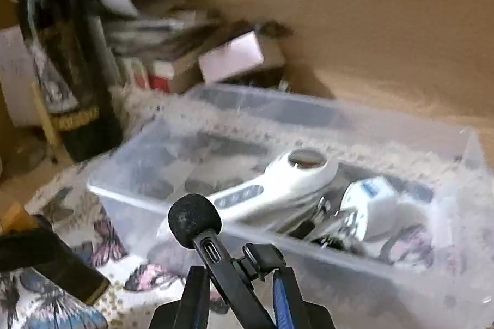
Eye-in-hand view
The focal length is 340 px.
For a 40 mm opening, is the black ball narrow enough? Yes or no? yes
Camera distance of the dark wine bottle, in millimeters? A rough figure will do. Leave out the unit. 312
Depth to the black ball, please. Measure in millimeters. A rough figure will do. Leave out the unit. 124
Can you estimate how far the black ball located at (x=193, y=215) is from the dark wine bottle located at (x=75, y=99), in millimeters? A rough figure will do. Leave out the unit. 265
